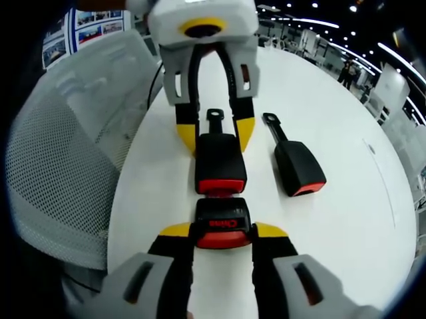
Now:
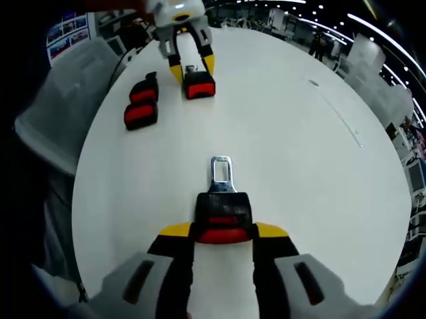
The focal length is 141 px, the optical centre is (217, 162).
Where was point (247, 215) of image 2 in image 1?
on the gripper
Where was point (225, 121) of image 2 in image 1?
[322, 237]
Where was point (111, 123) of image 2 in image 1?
[158, 207]
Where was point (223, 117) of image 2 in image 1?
[321, 231]
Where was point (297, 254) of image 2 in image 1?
on the gripper
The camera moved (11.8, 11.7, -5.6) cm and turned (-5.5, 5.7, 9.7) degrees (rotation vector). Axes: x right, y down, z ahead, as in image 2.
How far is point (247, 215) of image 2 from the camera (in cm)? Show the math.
Same point in image 1: it moves with the camera, so can't triangulate
Depth: about 11.4 cm
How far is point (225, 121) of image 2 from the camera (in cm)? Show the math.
Same point in image 1: (322, 237)
Lens distortion: too large to triangulate
Depth: about 19.6 cm
